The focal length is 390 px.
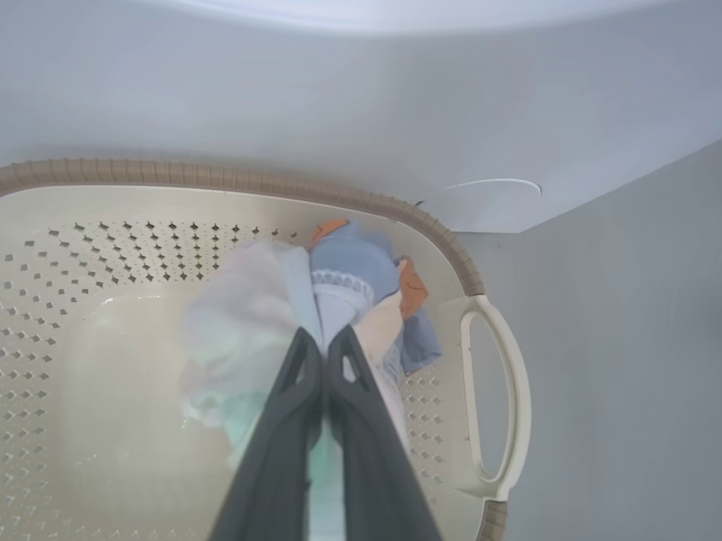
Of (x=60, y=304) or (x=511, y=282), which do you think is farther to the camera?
(x=511, y=282)

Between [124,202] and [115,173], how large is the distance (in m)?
0.020

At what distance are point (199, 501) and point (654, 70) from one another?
1.251ft

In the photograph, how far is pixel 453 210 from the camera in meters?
0.364

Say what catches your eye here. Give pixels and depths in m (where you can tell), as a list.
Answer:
- clothes [349, 266]
- basket [163, 173]: 0.205 m

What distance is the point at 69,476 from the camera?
0.243 meters

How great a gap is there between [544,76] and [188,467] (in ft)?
1.105

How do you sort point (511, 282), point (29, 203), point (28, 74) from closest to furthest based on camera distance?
point (28, 74) → point (29, 203) → point (511, 282)

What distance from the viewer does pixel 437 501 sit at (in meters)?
0.232

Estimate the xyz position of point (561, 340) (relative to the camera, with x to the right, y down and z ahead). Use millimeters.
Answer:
(223, 78, 453)

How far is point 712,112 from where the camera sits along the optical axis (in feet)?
0.791

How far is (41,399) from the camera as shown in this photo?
24.8cm

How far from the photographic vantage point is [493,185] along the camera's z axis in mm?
317

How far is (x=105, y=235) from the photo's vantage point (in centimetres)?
23.6

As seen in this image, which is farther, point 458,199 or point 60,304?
point 458,199

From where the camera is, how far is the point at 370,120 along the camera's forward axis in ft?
0.662

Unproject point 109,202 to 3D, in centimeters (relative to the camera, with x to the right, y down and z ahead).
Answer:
(-13.9, -3.8, 20.6)

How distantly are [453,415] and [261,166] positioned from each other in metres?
0.190
